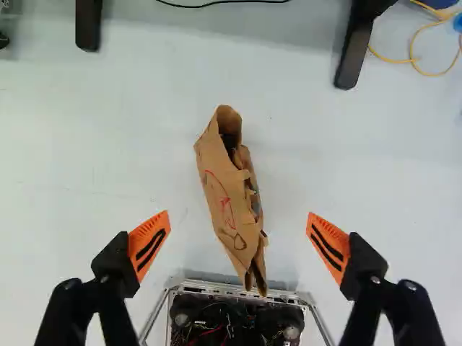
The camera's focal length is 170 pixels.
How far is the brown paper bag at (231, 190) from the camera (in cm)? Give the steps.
Real size ≈ 34.8 cm
Edge pixels: (213, 116), (253, 279)
Size in pixels = √((253 - 213)² + (279 - 116)²) = 168 px
Distance = focal length × real size / size in pixels = 170 × 34.8 / 168 = 35.2 cm
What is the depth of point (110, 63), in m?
0.595
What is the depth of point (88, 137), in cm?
64.1
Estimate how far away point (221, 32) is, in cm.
57.0
